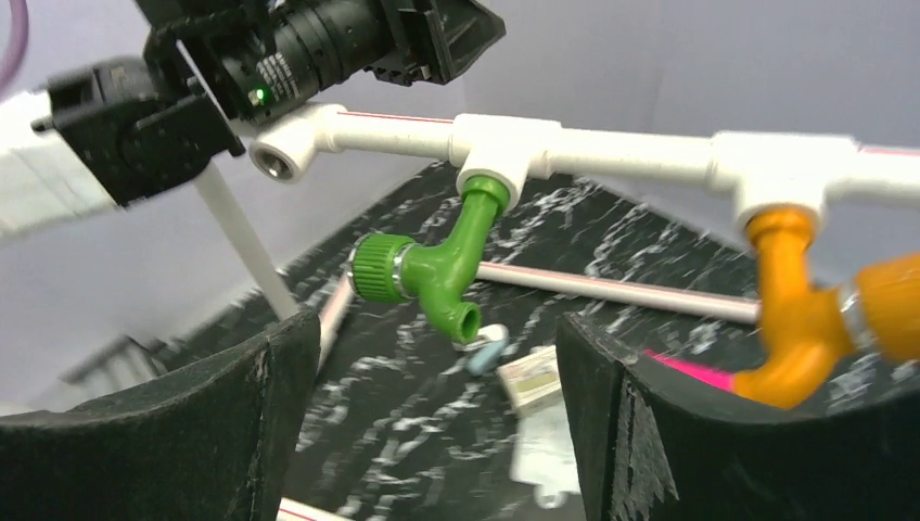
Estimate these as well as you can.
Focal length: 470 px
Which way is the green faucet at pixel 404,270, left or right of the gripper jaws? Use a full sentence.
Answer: In the photo, the green faucet at pixel 404,270 is found to the left of the gripper.
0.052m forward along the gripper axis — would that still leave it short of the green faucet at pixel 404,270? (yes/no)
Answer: Yes
